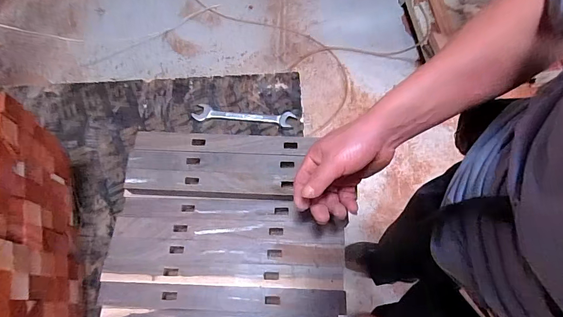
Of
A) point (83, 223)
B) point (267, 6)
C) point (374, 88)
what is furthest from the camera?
point (267, 6)

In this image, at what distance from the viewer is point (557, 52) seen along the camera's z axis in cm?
35.4

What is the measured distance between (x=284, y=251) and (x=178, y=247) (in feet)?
0.483

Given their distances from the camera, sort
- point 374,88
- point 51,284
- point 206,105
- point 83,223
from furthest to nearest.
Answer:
point 374,88, point 206,105, point 83,223, point 51,284

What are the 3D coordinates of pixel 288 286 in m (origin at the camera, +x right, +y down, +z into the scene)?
(0.009, 0.169, 0.451)

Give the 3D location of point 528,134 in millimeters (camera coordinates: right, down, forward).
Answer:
(218, -21, 301)

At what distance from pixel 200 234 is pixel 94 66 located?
1.394 m

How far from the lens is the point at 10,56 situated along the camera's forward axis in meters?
1.471

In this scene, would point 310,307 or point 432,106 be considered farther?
point 310,307

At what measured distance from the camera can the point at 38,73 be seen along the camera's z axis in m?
1.475

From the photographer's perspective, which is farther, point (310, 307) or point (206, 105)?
point (206, 105)

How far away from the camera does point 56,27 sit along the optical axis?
60.16 inches

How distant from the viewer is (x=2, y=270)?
342mm

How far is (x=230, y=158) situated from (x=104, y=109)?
0.990 ft

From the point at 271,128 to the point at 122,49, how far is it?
1.319m

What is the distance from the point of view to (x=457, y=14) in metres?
1.449

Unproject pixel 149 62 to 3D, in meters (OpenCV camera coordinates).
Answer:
(-0.579, -0.423, 1.498)

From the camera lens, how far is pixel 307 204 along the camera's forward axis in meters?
0.413

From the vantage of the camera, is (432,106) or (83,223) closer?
(432,106)

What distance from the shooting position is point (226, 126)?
24.14 inches

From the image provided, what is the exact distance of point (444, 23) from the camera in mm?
1452

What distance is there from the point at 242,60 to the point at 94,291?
1170mm

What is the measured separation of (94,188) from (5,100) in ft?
0.662
